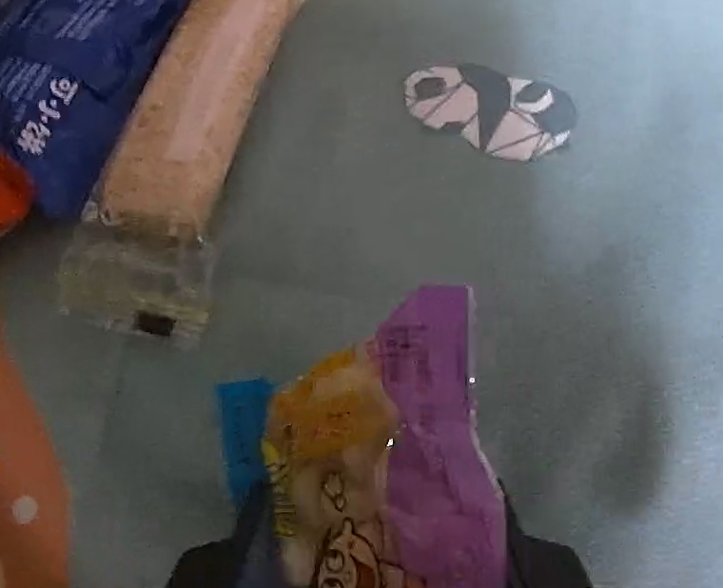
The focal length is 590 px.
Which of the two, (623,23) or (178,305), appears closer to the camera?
(178,305)

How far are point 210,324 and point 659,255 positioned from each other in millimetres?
118

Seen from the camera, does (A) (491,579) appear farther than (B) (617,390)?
No

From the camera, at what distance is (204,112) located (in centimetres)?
14.2

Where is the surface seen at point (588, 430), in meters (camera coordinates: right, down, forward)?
(0.052, 0.031, 0.126)

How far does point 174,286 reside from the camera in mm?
141

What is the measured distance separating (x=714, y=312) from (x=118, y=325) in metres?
0.155

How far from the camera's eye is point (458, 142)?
159 mm

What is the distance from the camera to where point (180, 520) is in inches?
4.94

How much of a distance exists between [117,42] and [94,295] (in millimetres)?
77

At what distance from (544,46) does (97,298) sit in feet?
0.502

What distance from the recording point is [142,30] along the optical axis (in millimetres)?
159

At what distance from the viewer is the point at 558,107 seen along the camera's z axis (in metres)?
0.162

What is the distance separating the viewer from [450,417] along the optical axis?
0.291ft

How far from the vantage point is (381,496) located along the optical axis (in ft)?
0.297

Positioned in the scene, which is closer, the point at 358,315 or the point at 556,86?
the point at 358,315

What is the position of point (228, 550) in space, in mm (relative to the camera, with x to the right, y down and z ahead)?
(-22, 42, 89)

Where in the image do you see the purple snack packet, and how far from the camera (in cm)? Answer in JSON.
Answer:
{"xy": [389, 489], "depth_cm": 9.0}
